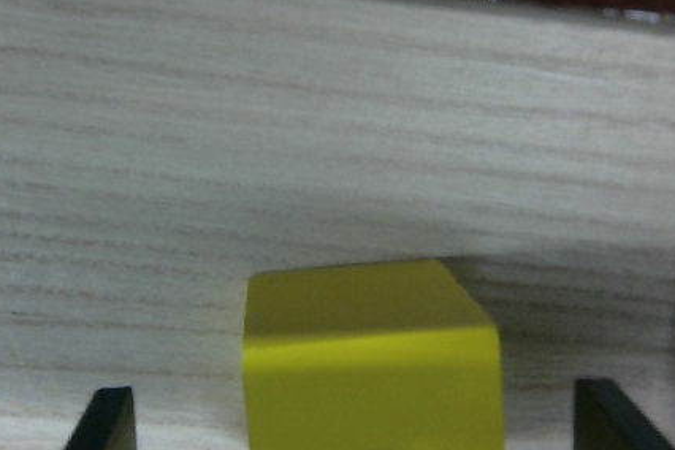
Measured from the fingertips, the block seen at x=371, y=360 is 20 mm away.
